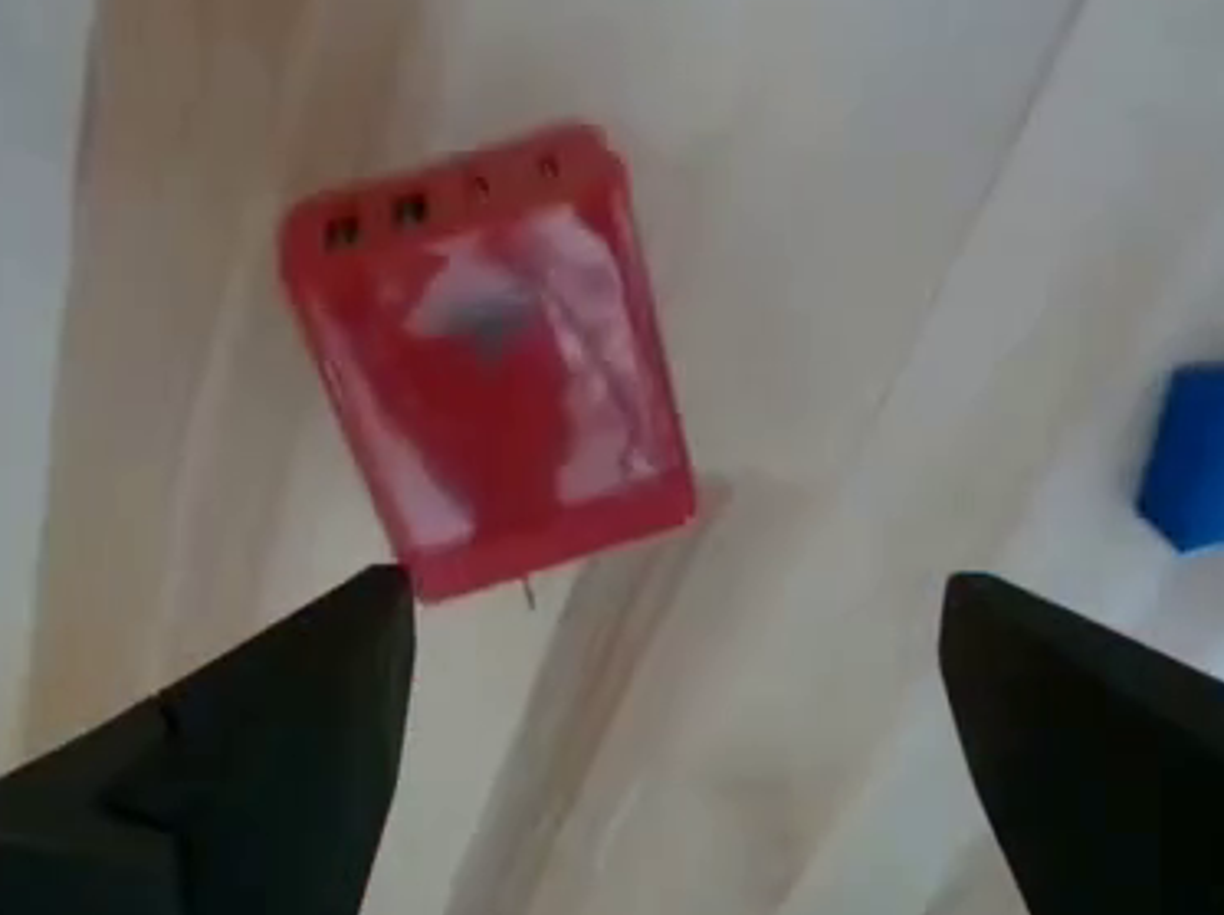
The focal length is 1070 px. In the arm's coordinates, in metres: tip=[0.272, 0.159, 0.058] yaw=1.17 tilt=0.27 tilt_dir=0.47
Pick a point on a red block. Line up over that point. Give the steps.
Red block: at (461, 264)
Where the gripper would land: (594, 406)
Gap right in the image ≈ -0.017 m
Gap up in the image ≈ 0.022 m
Image right, in the arm's axes = (cos(yaw), sin(yaw)) = (cos(1.17), sin(1.17)) = (0.390, 0.921)
Image up, in the arm's axes = (-sin(yaw), cos(yaw)) = (-0.921, 0.390)
Move = gap right · image right + gap up · image up = -0.017 · (0.390, 0.921) + 0.022 · (-0.921, 0.390) = (-0.027, -0.007) m
Target = tip + move = (0.272, 0.159) + (-0.027, -0.007) = (0.245, 0.152) m
Length of the move = √((-0.027)² + (-0.007)²) = 0.028 m
Lined up already (within 0.02 m)? 0.028 ≥ 0.02, so no
